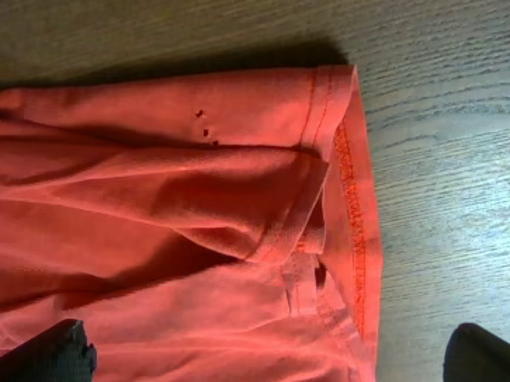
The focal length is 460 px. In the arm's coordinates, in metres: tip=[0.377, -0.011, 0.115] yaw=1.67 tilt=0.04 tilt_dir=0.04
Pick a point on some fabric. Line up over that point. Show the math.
Fabric: at (151, 208)
Where the gripper would land: (269, 147)
Error right in the picture ~ -0.053 m
Error up in the picture ~ -0.030 m
Picture right, in the arm's axes = (cos(yaw), sin(yaw)) = (cos(1.67), sin(1.67)) = (-0.099, 0.995)
Picture up, in the arm's axes = (-sin(yaw), cos(yaw)) = (-0.995, -0.099)
Move = error right * picture right + error up * picture up = -0.053 * (-0.099, 0.995) + (-0.030) * (-0.995, -0.099) = (0.035, -0.050) m
New position = tip + move = (0.377, -0.011) + (0.035, -0.050) = (0.412, -0.061) m
Distance to move = sqrt(0.035**2 + (-0.050)**2) = 0.061 m
Already lined up (within 0.02 m)? 0.061 >= 0.02, so no
